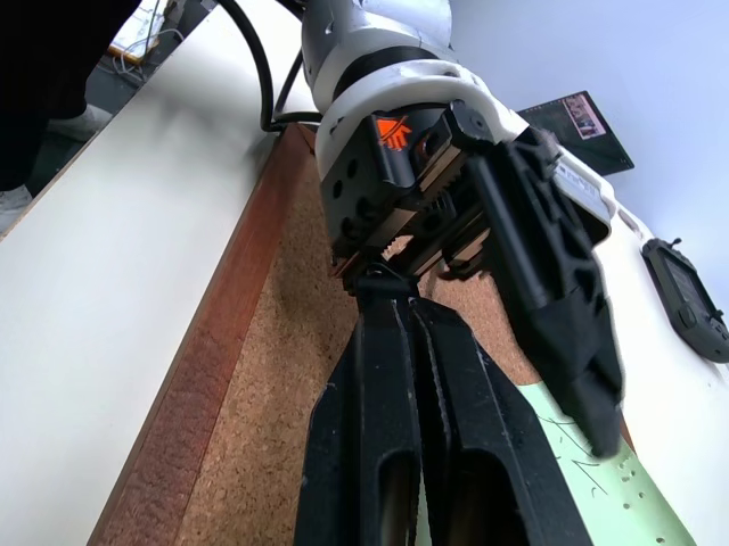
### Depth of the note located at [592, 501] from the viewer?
21.9 cm

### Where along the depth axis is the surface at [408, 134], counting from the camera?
13.0 cm

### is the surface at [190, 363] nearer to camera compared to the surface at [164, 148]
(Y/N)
Y

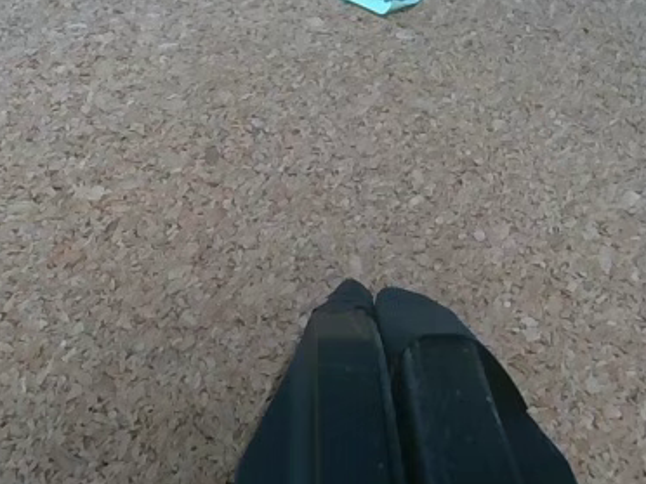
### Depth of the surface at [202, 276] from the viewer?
10.7 cm

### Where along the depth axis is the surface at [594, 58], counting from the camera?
14.3 cm

